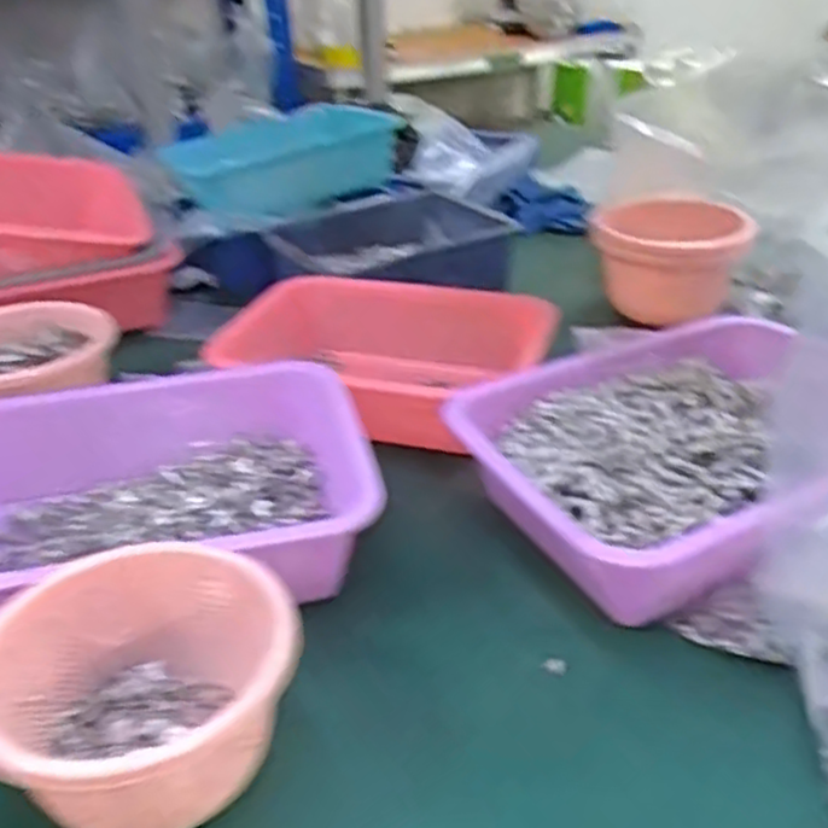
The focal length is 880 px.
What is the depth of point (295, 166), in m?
1.023
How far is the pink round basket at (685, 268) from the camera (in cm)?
88.5
